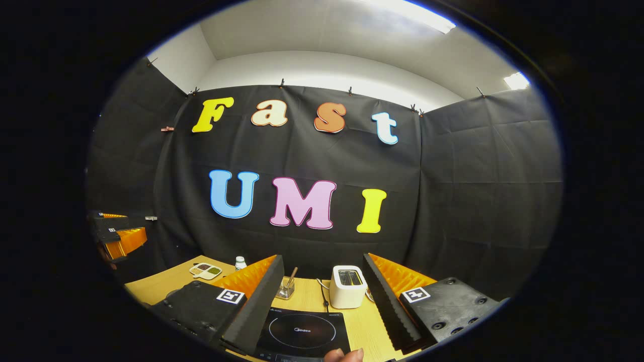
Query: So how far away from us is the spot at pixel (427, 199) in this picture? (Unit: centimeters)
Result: Roughly 96 centimeters
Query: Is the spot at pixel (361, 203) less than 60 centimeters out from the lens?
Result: No
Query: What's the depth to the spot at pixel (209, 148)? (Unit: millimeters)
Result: Roughly 851 millimeters
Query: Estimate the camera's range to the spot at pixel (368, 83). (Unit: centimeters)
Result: Roughly 119 centimeters
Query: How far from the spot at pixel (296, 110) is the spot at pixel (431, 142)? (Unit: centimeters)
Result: Roughly 104 centimeters
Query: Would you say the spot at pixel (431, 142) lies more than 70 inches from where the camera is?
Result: No
